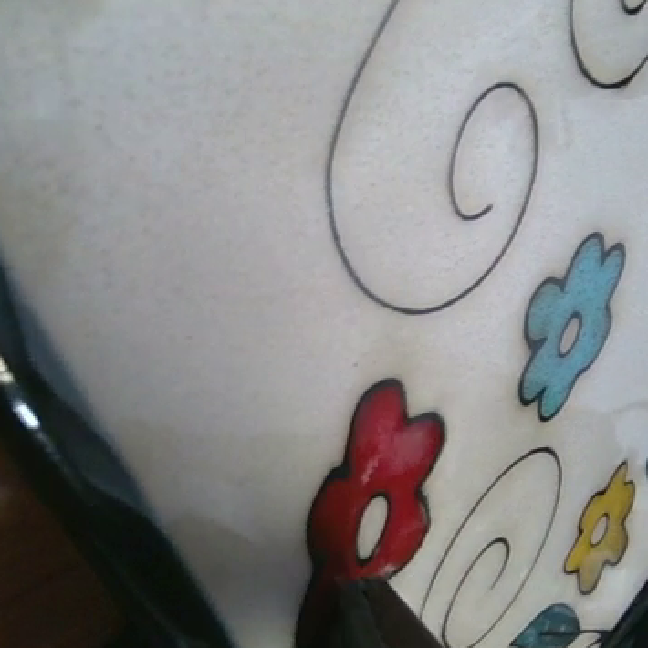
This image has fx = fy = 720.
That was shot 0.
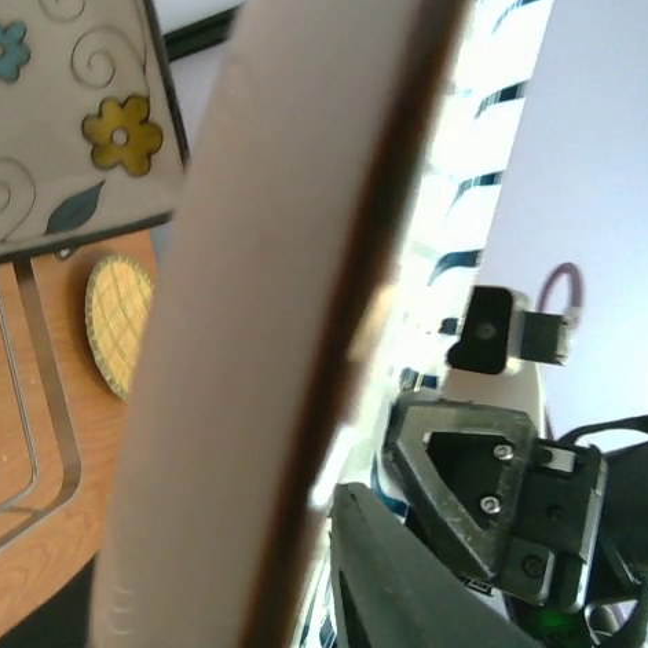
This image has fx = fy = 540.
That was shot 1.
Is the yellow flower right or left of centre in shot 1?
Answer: Left
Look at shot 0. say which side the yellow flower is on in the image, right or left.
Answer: Right
